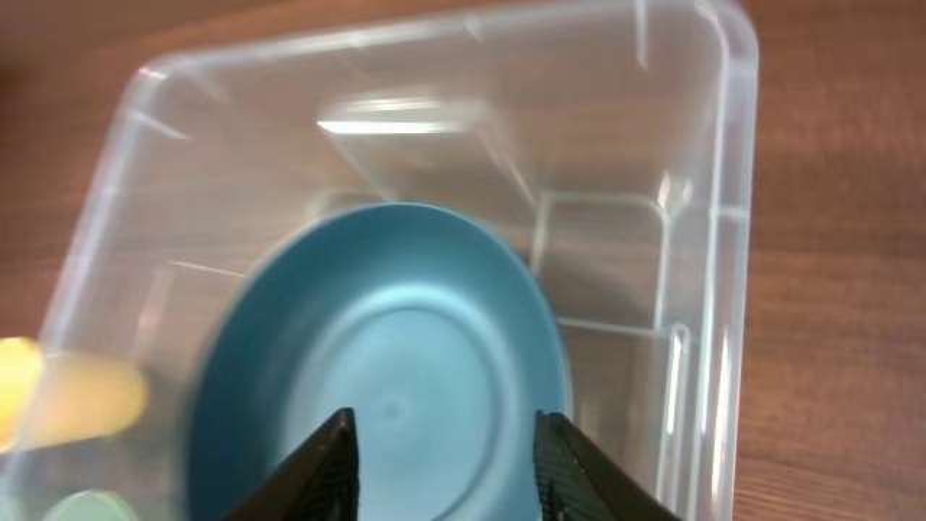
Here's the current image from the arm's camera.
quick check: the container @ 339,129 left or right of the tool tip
Left.

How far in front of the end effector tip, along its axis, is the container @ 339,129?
17.1 cm or so.

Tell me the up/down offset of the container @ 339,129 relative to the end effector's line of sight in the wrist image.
Offset is 3.2 cm up.

